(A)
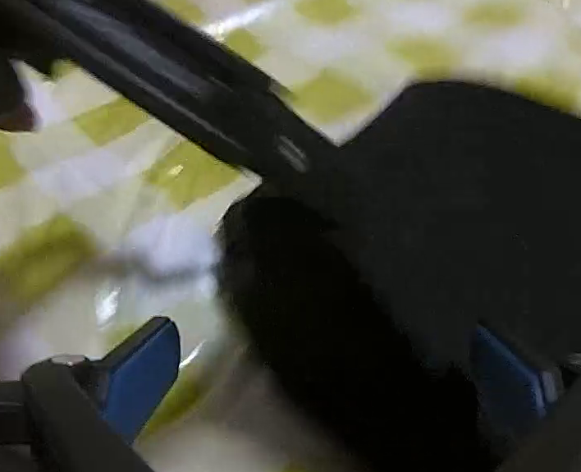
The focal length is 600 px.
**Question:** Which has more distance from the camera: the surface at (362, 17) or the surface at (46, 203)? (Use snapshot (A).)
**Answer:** My answer is the surface at (362, 17).

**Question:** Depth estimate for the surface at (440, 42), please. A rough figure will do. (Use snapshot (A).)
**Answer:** 513 mm from the camera.

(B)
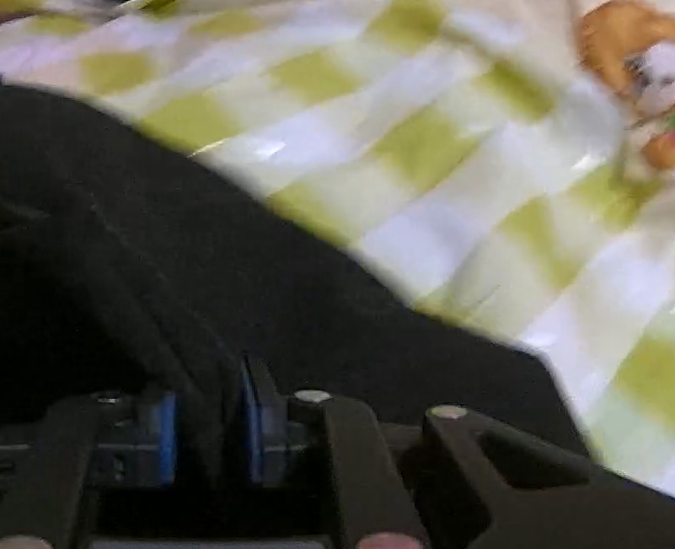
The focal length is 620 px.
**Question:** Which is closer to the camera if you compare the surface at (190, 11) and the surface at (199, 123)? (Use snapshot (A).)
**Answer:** Pretty sure it's the surface at (199, 123).

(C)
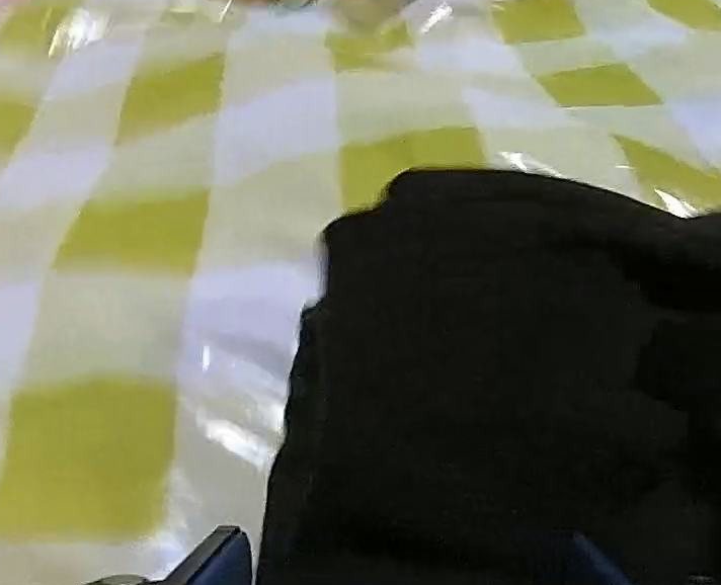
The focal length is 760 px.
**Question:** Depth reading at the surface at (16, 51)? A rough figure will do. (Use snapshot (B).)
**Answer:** Roughly 424 mm.

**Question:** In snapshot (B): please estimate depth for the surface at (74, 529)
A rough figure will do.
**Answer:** Its depth is about 59 mm.

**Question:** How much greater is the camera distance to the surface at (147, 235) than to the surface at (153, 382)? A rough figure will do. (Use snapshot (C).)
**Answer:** 62 mm.

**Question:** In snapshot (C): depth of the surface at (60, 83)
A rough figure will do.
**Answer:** It's about 389 mm away.

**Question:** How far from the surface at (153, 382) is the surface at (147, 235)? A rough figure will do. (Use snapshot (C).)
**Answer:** Roughly 80 mm in a straight line.

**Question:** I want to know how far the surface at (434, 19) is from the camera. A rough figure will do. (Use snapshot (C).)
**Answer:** Looks like 448 mm.

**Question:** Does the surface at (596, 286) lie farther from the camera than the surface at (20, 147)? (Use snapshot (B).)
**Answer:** yes

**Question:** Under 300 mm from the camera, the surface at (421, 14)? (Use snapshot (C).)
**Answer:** no

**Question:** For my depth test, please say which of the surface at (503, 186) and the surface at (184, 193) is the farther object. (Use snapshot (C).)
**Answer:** That would be the surface at (184, 193).

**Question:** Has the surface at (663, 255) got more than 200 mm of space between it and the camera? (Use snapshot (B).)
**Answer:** yes

